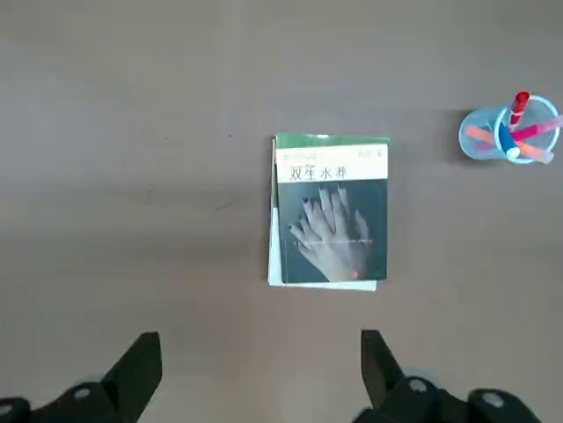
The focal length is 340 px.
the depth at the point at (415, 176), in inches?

Approximately 22.4 inches.

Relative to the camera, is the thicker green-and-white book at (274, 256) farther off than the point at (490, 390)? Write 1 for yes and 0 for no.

1

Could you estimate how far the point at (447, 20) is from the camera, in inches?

About 20.8 inches.

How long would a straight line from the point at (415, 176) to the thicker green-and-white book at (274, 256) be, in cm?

~26.9 centimeters

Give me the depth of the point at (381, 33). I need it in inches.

About 20.8 inches.

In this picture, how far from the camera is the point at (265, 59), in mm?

Roughly 532 millimeters from the viewpoint.

